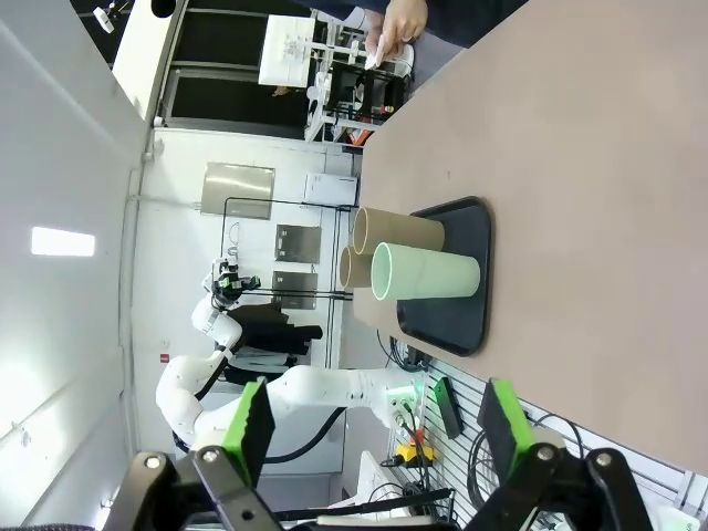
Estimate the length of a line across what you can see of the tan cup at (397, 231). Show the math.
Physical size ≈ 17.0 cm
Opposite edges: (354, 231), (444, 231)
Apparent size = 444 - 354 = 90 px
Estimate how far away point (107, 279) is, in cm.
346.0
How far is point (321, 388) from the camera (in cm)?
102.2
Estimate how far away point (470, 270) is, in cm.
60.8
